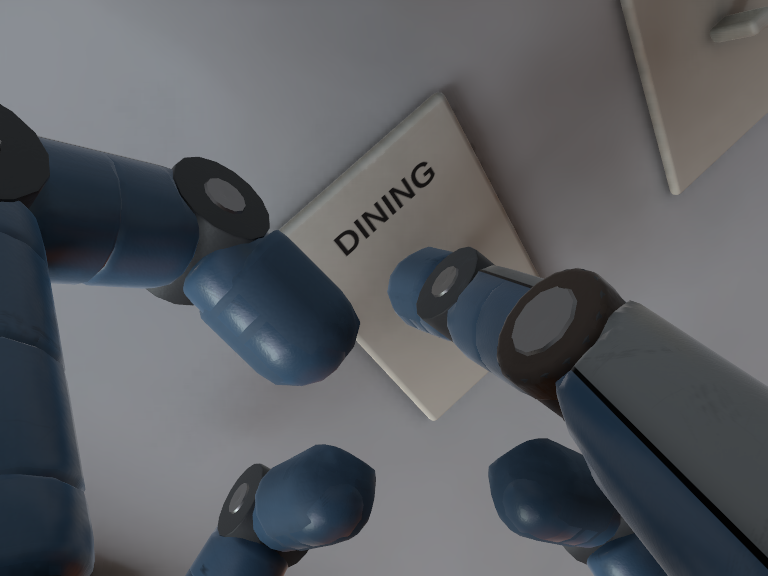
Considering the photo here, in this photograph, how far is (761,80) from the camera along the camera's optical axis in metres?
0.257

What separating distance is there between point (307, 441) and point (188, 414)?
49 mm

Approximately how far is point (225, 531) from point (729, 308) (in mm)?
296

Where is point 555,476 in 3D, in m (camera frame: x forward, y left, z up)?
(0.134, -0.037, -0.040)

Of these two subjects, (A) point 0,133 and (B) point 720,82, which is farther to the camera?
(B) point 720,82

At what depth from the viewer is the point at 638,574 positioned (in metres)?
0.145

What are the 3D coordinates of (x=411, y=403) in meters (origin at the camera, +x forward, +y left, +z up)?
(0.251, -0.011, -0.046)

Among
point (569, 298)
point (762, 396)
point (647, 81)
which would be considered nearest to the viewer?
point (762, 396)

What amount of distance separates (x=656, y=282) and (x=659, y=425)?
245mm

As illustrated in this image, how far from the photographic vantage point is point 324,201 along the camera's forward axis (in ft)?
0.606

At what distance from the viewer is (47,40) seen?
139 millimetres

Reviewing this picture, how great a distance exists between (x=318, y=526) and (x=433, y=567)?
20.3 centimetres

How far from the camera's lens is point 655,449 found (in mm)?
69

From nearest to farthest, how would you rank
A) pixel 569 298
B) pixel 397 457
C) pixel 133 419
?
1. pixel 569 298
2. pixel 133 419
3. pixel 397 457

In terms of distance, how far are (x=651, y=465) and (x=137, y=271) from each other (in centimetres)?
7.8

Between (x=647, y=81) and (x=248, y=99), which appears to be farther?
(x=647, y=81)

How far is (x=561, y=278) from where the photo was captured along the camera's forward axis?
10.3 centimetres

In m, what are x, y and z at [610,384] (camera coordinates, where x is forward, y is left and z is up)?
(0.080, -0.029, -0.012)

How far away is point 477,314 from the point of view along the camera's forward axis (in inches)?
4.74

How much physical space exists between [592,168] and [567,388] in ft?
0.566

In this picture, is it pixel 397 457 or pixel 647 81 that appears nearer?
pixel 647 81

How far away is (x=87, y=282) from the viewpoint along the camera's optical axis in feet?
0.326

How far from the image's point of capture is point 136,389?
188mm
